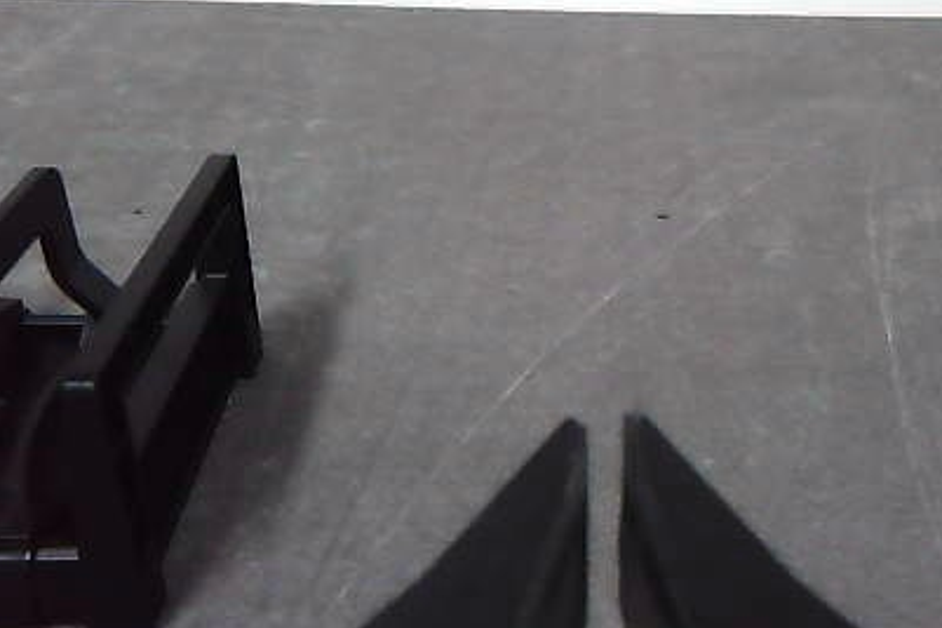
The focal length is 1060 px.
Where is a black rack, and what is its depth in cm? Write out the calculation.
Location: (15, 450)
Edges: (45, 168), (45, 624)
Size in the image = 624 - 168 = 456 px
Physical size ≈ 13.0 cm
Distance from the camera = focal length * physical size / size in the image = 1060 * 13.0 / 456 = 30.2 cm
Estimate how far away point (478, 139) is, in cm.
53.1
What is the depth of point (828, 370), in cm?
37.3
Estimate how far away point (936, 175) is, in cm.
51.6
